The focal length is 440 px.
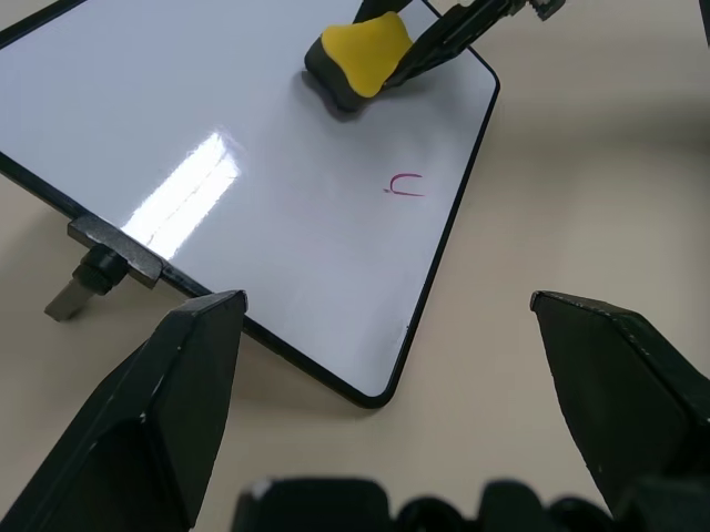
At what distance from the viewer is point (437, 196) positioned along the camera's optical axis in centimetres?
24.3

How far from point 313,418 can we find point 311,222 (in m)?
0.085

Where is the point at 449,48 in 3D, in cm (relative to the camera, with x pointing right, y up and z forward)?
(5.0, 11.5, 22.8)

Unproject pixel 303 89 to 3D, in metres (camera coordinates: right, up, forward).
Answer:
(-0.026, 0.091, 0.221)

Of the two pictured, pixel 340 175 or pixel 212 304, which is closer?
pixel 212 304

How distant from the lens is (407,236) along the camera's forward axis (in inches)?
8.72

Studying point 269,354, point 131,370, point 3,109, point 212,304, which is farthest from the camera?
point 269,354

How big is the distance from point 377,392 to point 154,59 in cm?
16.6

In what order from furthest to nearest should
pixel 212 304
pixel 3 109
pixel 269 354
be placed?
pixel 269 354, pixel 3 109, pixel 212 304

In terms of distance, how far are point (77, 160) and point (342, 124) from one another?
12.3 centimetres

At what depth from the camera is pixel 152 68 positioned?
177 millimetres

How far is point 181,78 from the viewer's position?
18.3cm

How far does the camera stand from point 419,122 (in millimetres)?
260

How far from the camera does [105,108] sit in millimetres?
161

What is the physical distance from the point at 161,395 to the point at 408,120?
0.750 ft

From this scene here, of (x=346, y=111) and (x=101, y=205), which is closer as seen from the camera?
(x=101, y=205)

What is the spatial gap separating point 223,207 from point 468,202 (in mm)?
146

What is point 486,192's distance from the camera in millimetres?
261

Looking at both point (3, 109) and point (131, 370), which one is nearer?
point (131, 370)

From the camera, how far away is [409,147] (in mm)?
247

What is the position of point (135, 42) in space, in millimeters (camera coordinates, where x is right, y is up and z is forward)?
(-89, 92, 176)

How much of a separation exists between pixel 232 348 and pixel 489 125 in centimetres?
26.4

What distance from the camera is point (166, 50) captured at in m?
0.183
